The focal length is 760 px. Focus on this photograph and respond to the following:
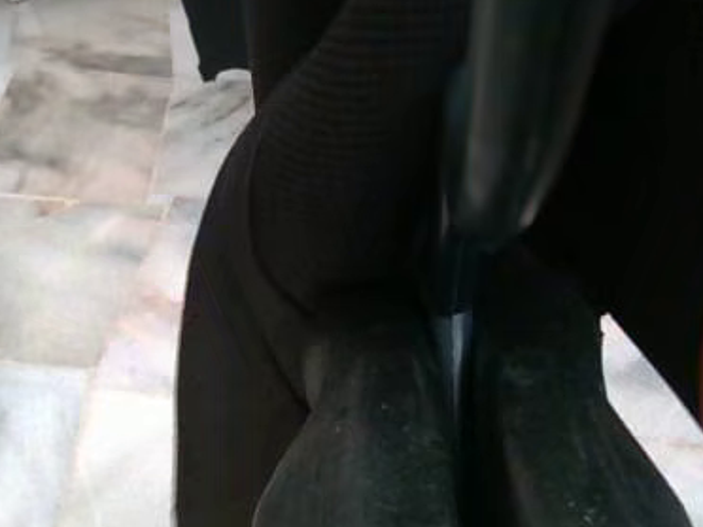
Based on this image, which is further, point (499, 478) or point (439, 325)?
point (439, 325)

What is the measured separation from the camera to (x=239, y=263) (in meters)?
0.100

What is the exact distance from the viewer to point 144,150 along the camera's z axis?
4.124 feet

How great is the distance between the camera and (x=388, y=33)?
67 mm

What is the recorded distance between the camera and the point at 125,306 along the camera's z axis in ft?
3.430

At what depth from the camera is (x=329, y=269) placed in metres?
0.088

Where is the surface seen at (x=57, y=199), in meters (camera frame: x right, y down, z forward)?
(-0.453, -0.098, 1.188)

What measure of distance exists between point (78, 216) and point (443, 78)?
3.849 ft

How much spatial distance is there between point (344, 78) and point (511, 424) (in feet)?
0.112

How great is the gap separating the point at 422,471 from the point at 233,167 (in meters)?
0.051

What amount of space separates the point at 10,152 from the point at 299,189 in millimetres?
1317

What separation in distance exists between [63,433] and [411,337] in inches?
36.97

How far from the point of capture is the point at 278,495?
0.059 m

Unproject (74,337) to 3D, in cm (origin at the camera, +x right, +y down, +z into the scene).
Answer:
(-36.6, 9.8, 101.4)

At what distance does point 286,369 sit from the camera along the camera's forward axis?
0.099 meters

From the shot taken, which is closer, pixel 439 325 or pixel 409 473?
pixel 409 473

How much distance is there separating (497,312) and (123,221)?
1.128 meters

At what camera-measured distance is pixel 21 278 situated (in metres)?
1.083

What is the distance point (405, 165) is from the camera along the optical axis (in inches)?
2.93

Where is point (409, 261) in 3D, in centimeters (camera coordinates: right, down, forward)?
(0.7, 0.0, 8.6)

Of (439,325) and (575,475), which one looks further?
(439,325)
